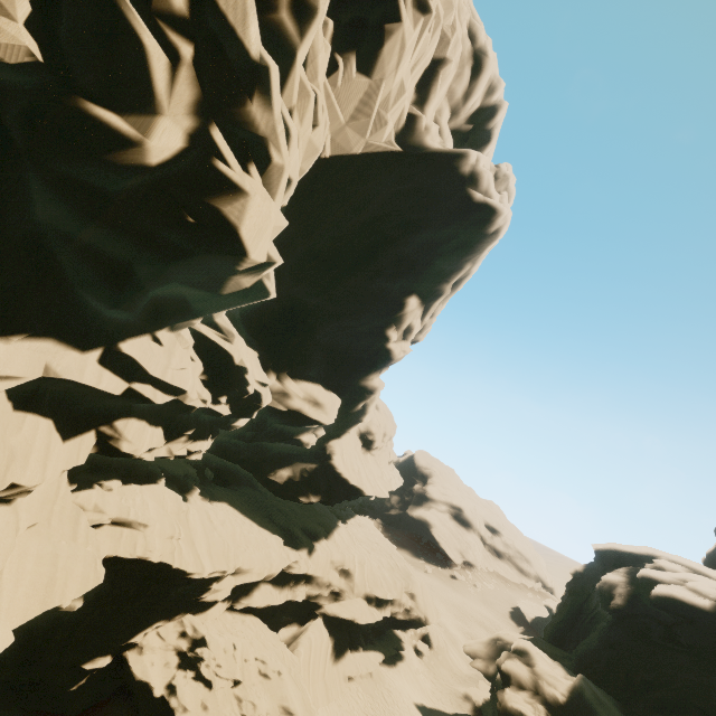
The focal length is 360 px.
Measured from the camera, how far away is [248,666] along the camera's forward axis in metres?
17.6

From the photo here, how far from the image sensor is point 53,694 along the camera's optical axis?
1469cm

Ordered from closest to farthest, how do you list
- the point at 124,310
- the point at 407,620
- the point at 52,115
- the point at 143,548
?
the point at 52,115
the point at 124,310
the point at 143,548
the point at 407,620

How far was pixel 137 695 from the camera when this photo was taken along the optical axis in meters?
16.1

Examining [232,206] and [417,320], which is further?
[417,320]

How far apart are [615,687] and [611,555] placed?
1139 centimetres

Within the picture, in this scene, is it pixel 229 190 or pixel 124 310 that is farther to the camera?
pixel 124 310

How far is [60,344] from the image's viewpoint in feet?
28.6

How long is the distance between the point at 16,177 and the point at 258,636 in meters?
24.1

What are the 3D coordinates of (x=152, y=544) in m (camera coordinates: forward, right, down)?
(14.19, -8.14, 7.38)

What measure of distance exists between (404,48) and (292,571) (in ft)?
103

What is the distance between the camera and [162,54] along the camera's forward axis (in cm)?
589

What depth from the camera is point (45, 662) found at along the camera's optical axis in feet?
45.7

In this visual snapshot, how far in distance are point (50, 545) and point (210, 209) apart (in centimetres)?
979

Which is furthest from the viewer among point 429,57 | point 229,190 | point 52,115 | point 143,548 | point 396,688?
point 396,688

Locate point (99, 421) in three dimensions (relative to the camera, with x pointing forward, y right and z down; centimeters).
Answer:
(1201, -869, 212)

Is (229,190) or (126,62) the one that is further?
(229,190)

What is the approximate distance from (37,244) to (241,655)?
19.8m

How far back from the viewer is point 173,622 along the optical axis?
1770 centimetres

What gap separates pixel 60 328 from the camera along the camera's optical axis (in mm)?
8586

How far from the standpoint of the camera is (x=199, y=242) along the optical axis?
24.3 feet

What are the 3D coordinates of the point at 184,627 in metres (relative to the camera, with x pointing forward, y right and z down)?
(17.62, -8.56, 13.25)

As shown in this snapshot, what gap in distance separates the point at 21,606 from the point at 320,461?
2416cm
